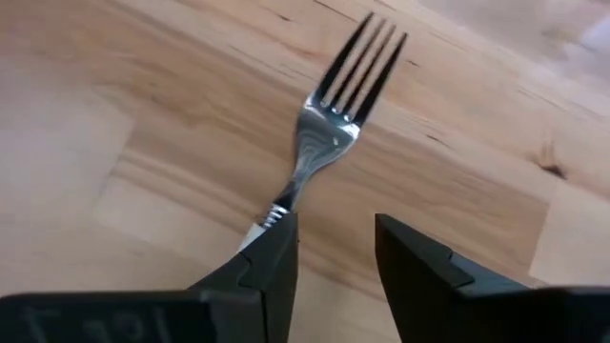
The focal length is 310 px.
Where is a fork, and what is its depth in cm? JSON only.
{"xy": [329, 124], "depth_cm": 12.2}
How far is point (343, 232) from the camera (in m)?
0.120
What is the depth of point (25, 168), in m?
0.109
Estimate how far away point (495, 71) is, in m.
0.133
